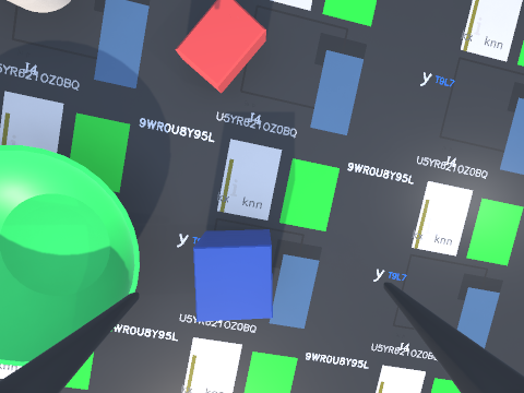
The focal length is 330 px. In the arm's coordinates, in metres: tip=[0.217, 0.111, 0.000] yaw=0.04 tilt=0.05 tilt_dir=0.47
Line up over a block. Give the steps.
Block: pixel (222, 43)
Spot straight below the gripper: (262, 254)
Error right in the picture: about -0.020 m
Error up in the picture: about 0.129 m
Picture right, in the arm's axes = (cos(yaw), sin(yaw)) = (cos(0.04), sin(0.04)) = (0.999, 0.040)
Picture up, in the arm's axes = (-sin(yaw), cos(yaw)) = (-0.040, 0.999)
Move = error right * picture right + error up * picture up = -0.020 * (0.999, 0.040) + 0.129 * (-0.040, 0.999) = (-0.025, 0.128) m
Target = tip + move = (0.217, 0.111) + (-0.025, 0.128) = (0.192, 0.239) m
Distance to move = sqrt((-0.025)^2 + 0.128^2) = 0.130 m
Lined up before moving (within 0.02 m)? 0.130 >= 0.02, so no
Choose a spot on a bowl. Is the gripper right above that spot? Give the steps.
Bowl: pixel (27, 251)
Spot straight below the gripper: (262, 254)
Error right in the picture: about -0.161 m
Error up in the picture: about -0.003 m
Picture right, in the arm's axes = (cos(yaw), sin(yaw)) = (cos(0.04), sin(0.04)) = (0.999, 0.040)
Picture up, in the arm's axes = (-sin(yaw), cos(yaw)) = (-0.040, 0.999)
Move = error right * picture right + error up * picture up = -0.161 * (0.999, 0.040) + (-0.003) * (-0.040, 0.999) = (-0.161, -0.009) m
Target = tip + move = (0.217, 0.111) + (-0.161, -0.009) = (0.056, 0.102) m
Distance to move = sqrt((-0.161)^2 + (-0.009)^2) = 0.161 m
Lined up (within 0.02 m)? 0.161 >= 0.02, so no
